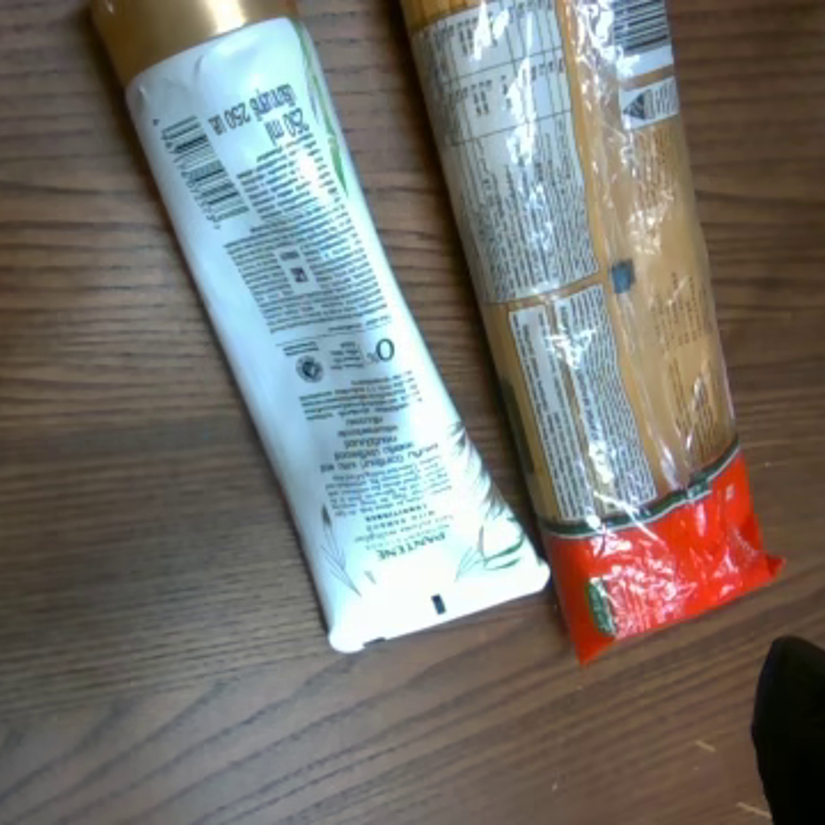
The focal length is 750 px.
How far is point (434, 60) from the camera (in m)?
0.210
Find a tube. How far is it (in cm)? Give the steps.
Pixel: (413, 541)
Edges: (218, 333), (387, 269)
Apparent size = sqrt((387 - 218)^2 + (333 - 269)^2) = 181 px
Physical size: about 5.2 cm
Distance from the camera = focal length * physical size / apparent size = 750 * 5.2 / 181 = 21.5 cm
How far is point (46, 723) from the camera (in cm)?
23.4
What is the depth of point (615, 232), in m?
0.226
